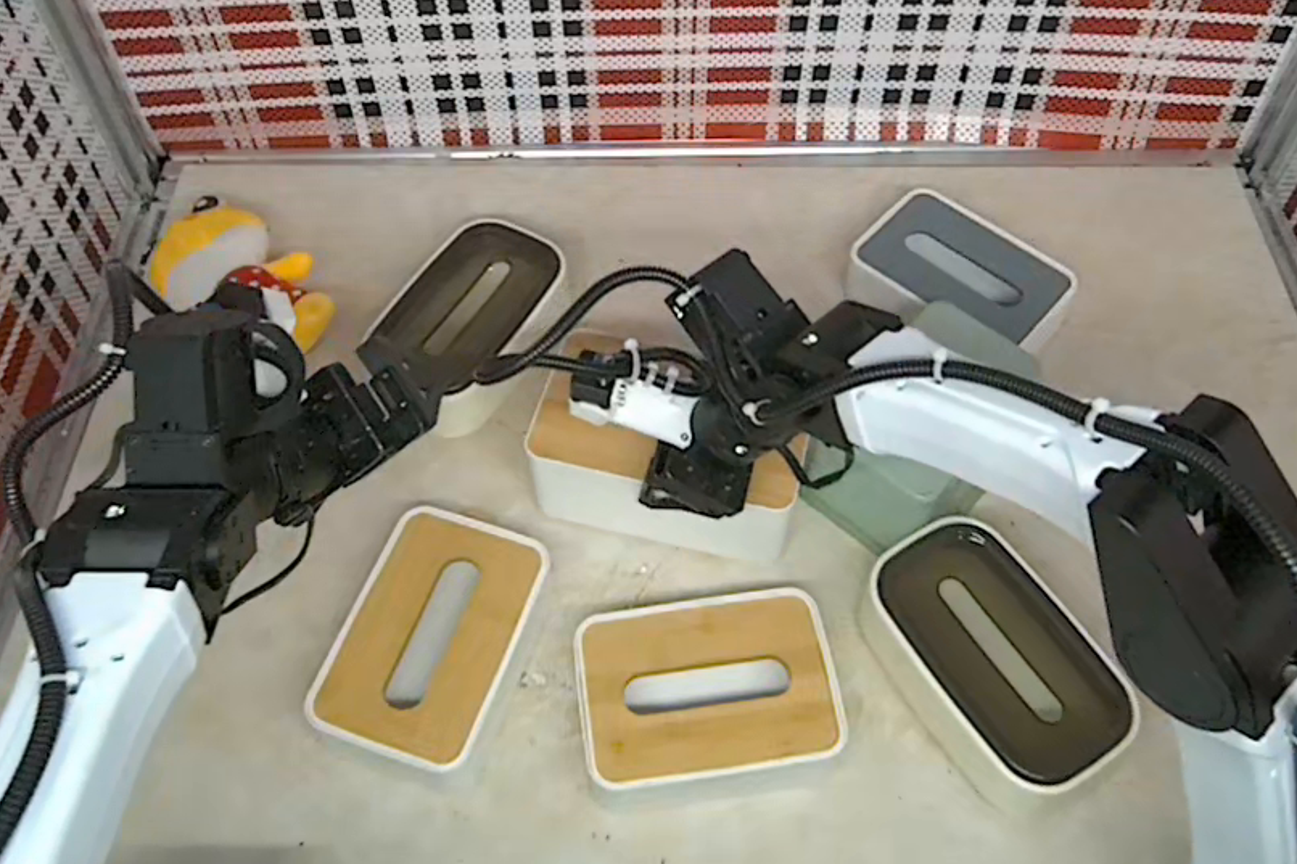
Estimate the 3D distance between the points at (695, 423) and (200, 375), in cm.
34.8
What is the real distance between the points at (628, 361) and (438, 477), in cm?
27.8
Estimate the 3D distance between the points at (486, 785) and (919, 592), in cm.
33.8
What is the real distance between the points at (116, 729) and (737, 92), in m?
0.909
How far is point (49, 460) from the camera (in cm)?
107.3
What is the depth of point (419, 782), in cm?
82.6
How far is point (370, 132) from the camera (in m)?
1.277
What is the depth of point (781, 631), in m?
0.856
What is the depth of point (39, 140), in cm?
109.0
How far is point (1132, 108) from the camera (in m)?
1.239
